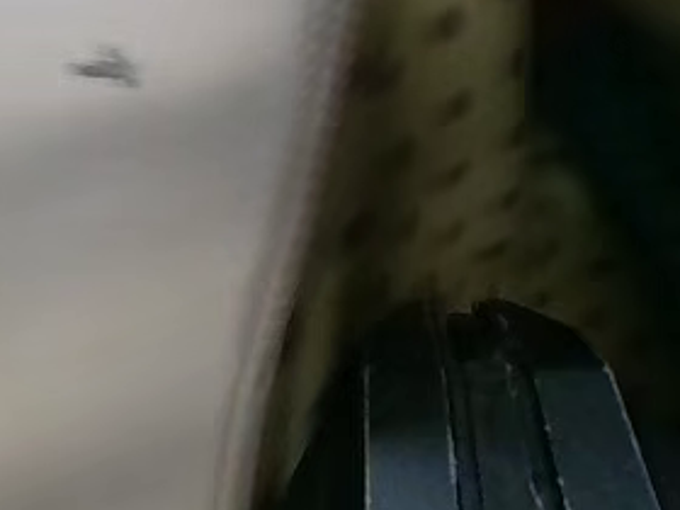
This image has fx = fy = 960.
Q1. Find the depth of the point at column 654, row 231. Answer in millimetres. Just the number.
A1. 104

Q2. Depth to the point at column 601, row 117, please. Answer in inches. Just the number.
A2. 4.0

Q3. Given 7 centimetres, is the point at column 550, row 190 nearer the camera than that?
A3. No.

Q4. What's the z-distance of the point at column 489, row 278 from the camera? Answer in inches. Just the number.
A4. 4.0

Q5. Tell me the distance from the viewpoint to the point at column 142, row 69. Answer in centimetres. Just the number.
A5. 14.0

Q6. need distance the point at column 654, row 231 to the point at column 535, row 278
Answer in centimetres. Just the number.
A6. 1.4

